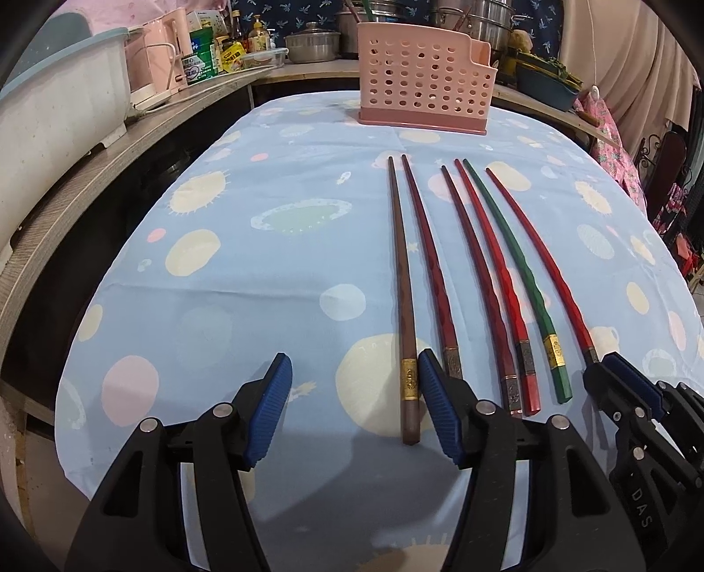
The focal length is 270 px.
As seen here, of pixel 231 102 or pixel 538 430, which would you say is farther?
pixel 231 102

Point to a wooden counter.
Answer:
(87, 176)

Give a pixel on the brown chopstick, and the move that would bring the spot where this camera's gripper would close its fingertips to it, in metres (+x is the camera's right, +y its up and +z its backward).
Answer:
(402, 290), offset (0.028, 0.032, -0.020)

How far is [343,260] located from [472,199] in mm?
125

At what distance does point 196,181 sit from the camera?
0.24 metres

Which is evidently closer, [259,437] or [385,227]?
[259,437]

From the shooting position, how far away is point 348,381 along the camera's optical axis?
0.394 ft

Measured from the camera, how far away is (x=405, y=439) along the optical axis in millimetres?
102

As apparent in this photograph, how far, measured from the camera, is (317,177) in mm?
225

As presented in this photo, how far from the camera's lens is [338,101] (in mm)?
399

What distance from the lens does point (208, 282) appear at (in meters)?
0.16

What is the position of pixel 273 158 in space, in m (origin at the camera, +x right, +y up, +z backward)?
(-0.083, 0.134, -0.255)

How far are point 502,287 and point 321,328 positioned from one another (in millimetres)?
110

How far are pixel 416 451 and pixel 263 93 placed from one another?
793 mm

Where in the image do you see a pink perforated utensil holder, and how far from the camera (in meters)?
(422, 94), 0.277 meters

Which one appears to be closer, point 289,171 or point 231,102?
point 289,171

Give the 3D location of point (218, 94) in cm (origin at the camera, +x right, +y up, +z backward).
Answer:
(-22.6, 32.0, -32.9)

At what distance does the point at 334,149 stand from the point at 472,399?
0.26 m

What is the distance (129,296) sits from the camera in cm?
15.0

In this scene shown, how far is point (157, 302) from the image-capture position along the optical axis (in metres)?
0.15
